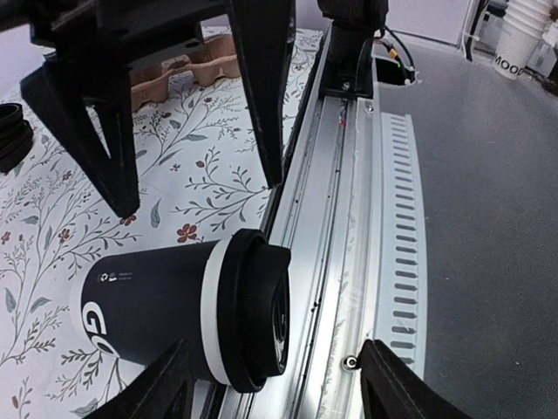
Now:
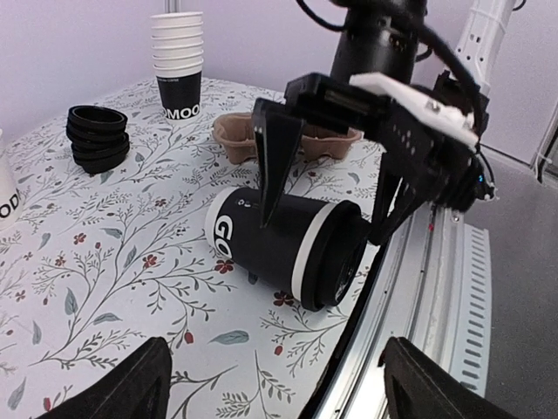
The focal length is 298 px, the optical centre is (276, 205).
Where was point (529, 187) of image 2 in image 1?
[458, 67]
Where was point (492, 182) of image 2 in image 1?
[411, 65]
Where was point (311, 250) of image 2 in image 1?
moved
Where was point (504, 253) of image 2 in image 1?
[432, 136]
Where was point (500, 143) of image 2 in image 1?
[423, 28]
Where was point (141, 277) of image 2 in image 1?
[59, 253]
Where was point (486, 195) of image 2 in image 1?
[406, 80]
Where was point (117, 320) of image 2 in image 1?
[47, 302]
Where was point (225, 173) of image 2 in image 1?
hidden
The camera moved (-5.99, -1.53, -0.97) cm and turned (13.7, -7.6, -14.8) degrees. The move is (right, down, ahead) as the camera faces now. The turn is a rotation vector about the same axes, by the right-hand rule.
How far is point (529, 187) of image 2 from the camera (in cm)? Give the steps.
Same point in image 1: (458, 67)
Lens distortion: too large to triangulate
Depth by eye ≈ 42.5 cm
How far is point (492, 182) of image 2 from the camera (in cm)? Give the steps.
Same point in image 1: (411, 65)
Lens distortion: too large to triangulate
Depth by eye ≈ 41.2 cm
